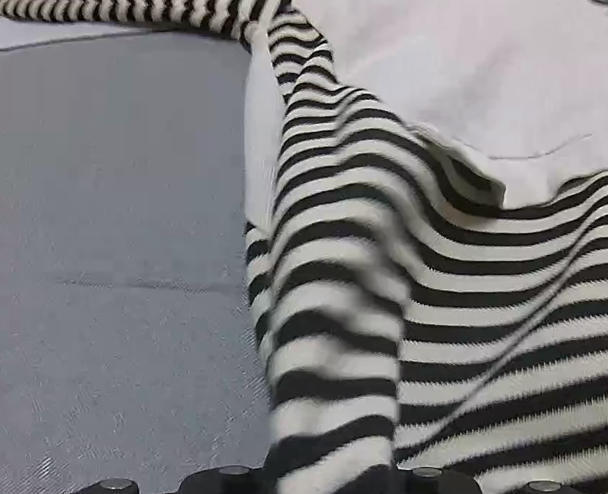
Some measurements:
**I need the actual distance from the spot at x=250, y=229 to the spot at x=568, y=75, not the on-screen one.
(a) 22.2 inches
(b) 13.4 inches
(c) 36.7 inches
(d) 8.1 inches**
(d)

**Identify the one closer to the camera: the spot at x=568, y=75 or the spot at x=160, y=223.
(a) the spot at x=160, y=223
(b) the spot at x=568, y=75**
(a)

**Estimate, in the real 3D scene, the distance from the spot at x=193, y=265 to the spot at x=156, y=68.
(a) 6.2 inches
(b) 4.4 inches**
(a)

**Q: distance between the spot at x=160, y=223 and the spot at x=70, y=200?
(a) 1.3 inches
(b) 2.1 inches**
(b)

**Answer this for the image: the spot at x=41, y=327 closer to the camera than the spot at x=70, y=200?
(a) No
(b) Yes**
(b)

